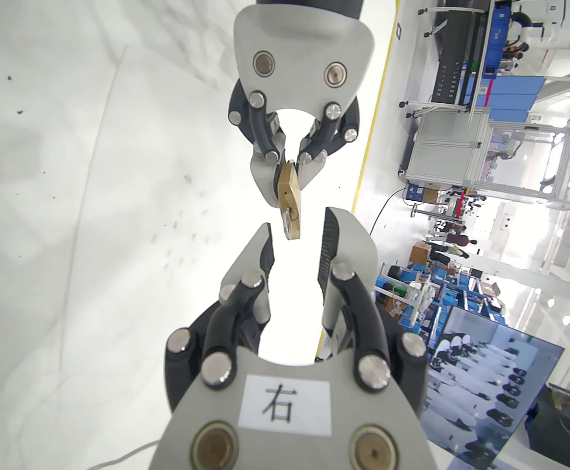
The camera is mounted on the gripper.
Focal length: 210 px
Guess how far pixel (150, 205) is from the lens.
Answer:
199 millimeters
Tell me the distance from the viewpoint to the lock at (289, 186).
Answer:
135 millimeters
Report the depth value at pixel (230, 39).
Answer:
211 millimeters
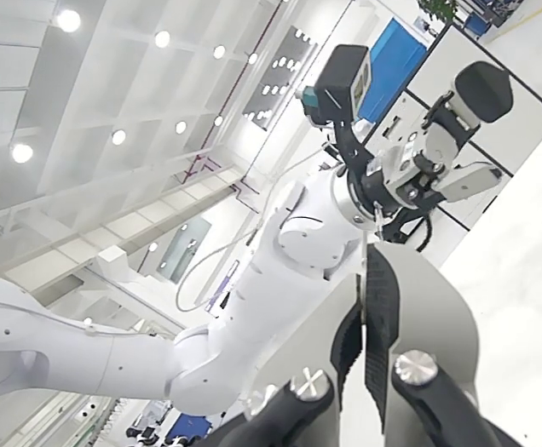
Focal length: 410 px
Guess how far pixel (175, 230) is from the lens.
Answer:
6447 millimeters
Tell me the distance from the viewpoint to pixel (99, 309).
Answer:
5974 millimeters
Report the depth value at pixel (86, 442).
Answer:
4991 millimeters
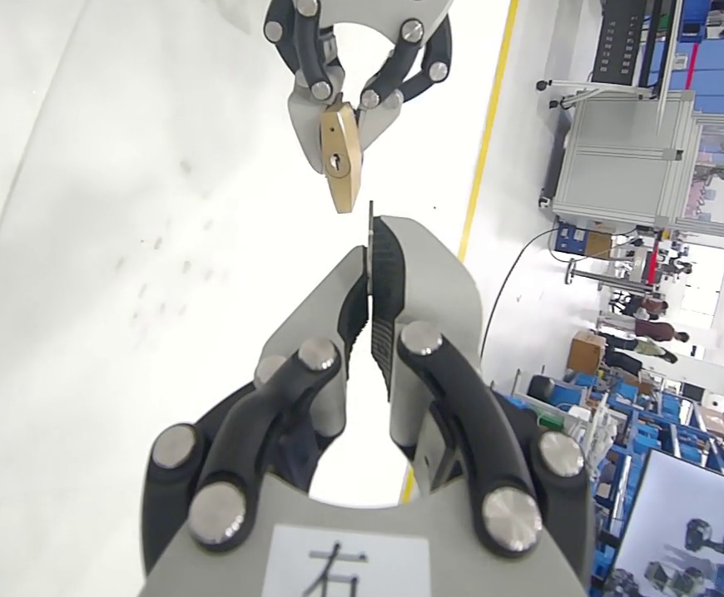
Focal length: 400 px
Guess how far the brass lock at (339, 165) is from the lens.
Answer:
175 millimeters
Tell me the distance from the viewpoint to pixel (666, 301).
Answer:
5747 millimeters
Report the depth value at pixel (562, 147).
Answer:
3112 millimeters
